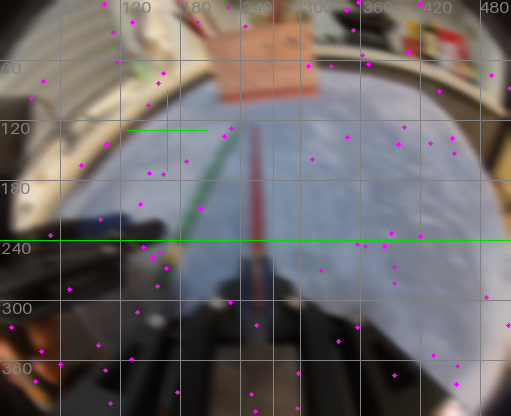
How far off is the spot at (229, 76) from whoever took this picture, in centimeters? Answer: 29.0 centimetres.
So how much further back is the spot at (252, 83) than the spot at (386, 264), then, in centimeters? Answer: 17.8 centimetres.
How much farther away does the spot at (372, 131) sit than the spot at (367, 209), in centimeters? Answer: 6.2 centimetres.
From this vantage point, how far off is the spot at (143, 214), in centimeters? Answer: 19.8 centimetres.
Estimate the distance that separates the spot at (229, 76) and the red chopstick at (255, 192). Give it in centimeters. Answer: 25.9 centimetres.
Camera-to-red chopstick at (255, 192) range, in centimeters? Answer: 17.4 centimetres.
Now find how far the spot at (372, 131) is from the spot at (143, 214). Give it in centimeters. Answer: 30.1 centimetres.
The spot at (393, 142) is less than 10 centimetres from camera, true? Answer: No.
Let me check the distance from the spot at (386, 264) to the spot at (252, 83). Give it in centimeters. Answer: 33.8 centimetres.
